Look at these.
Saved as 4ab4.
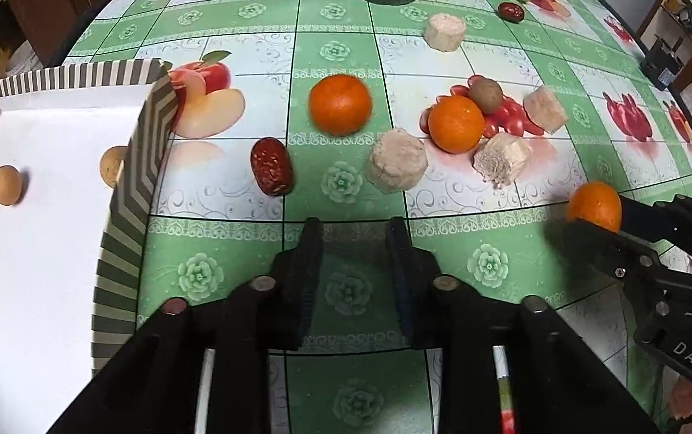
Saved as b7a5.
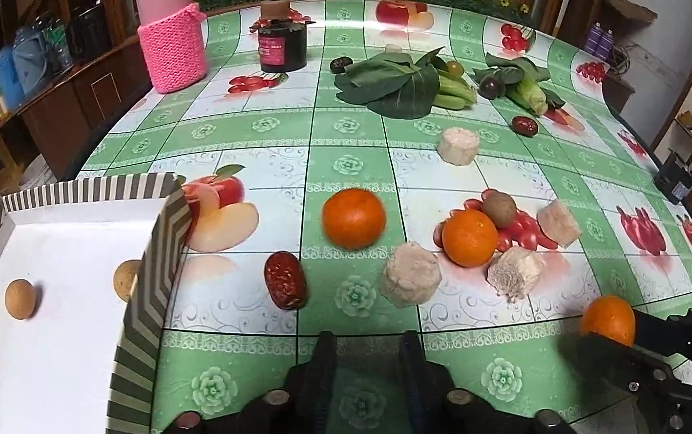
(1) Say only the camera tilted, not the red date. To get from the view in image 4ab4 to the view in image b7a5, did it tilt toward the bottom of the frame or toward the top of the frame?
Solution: Toward the top of the frame
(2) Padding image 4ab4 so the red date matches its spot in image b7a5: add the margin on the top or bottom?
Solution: Top
